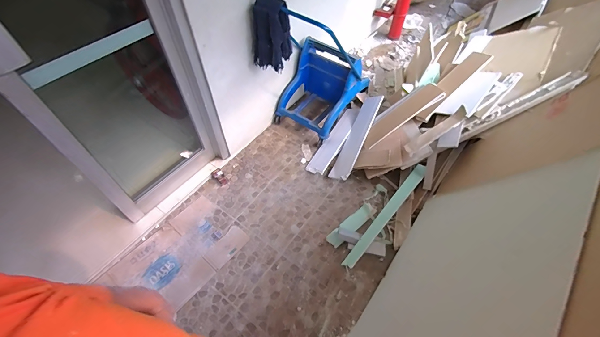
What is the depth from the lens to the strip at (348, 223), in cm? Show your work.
Edge pixels: (330, 243), (372, 205)
True span across the view: about 31.6 cm
Apparent span = sqrt((372 - 330)^2 + (243 - 205)^2) = 57 px
Focal length: about 290 px
Depth = focal length * true span / apparent span = 290 * 31.6 / 57 = 160.8 cm
